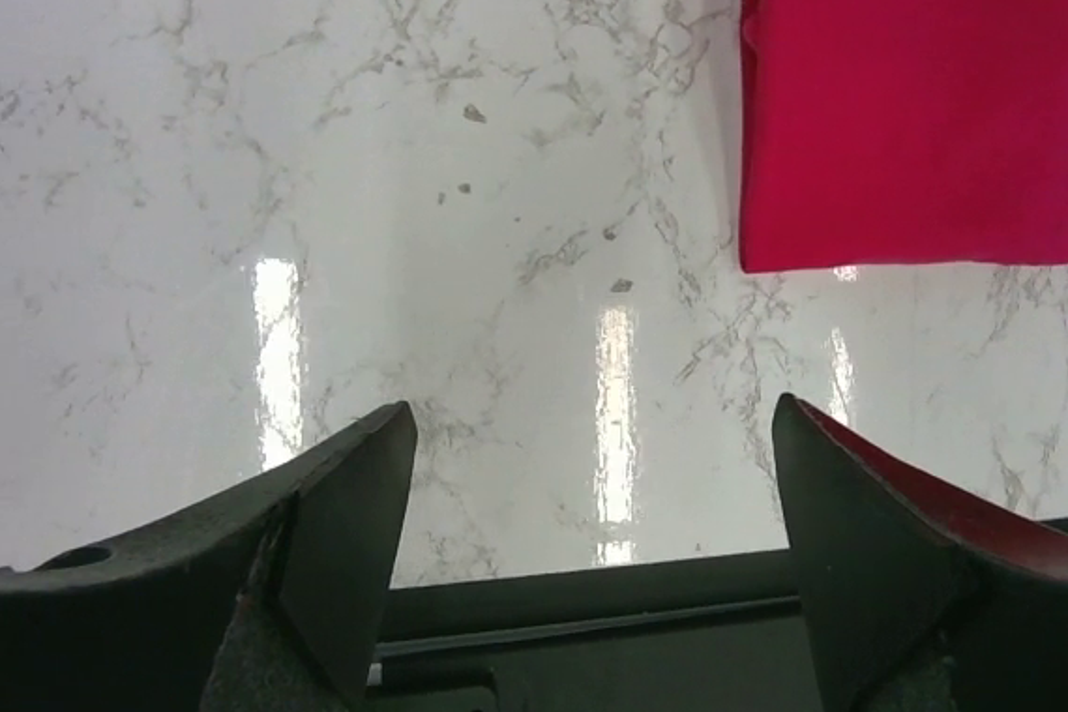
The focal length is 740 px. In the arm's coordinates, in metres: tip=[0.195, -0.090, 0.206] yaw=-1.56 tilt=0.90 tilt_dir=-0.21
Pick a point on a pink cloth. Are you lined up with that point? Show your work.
Pink cloth: pixel (935, 21)
Going straight down, the gripper lands at: (483, 364)
Offset right in the image ≈ 0.213 m
Offset up in the image ≈ 0.164 m
Image right, in the arm's axes = (cos(yaw), sin(yaw)) = (cos(-1.56), sin(-1.56)) = (0.011, -1.000)
Image up, in the arm's axes = (-sin(yaw), cos(yaw)) = (1.000, 0.011)
Move = offset right × image right + offset up × image up = 0.213 × (0.011, -1.000) + 0.164 × (1.000, 0.011) = (0.166, -0.211) m
Goal = tip + move = (0.195, -0.090) + (0.166, -0.211) = (0.361, -0.301) m
Length of the move = √(0.166² + (-0.211)²) = 0.268 m
Lined up (within 0.02 m)? 0.268 ≥ 0.02, so no
